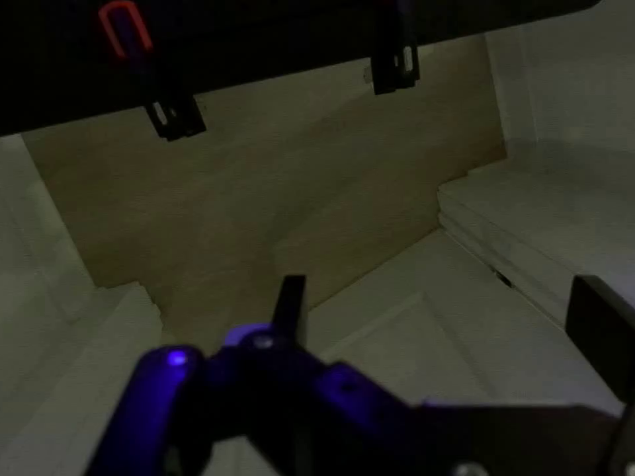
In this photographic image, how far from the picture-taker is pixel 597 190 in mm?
928

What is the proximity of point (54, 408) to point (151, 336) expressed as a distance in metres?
0.419

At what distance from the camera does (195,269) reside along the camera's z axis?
1255 mm

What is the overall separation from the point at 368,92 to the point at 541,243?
0.578 meters

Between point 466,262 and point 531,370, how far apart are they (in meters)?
0.417

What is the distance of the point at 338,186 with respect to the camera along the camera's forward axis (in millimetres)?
1214

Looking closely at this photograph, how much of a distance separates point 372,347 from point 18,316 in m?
0.661

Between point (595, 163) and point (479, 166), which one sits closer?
point (595, 163)

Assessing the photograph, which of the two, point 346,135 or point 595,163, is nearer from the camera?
point 595,163

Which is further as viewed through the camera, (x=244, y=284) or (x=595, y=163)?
(x=244, y=284)

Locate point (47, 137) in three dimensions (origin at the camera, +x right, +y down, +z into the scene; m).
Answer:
(-0.600, -0.225, 1.119)

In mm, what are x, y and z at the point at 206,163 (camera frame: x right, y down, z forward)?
(-263, -177, 1171)

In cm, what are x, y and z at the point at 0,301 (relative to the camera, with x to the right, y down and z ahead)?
(-56.1, 11.4, 89.7)

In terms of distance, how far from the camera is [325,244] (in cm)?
125.4

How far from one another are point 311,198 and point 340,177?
0.090 meters

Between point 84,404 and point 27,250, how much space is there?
0.375 meters

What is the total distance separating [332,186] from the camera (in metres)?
1.212

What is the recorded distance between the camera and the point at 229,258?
1250 mm

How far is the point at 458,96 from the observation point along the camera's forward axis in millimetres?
1198

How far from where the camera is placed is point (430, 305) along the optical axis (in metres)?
0.970

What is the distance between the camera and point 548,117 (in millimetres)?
1068
